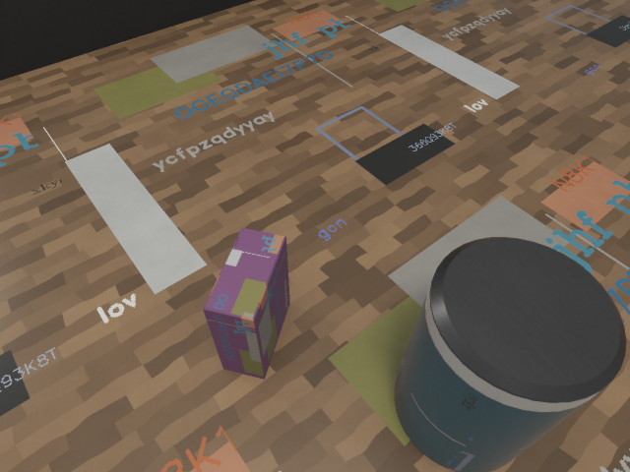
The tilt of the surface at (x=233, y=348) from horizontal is 90°.
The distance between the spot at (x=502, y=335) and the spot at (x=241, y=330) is 4.8 inches.
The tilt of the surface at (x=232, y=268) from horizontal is 0°.
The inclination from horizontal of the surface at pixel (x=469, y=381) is 90°.
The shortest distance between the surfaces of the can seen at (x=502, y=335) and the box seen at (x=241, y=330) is 2.9 inches.
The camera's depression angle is 50°.
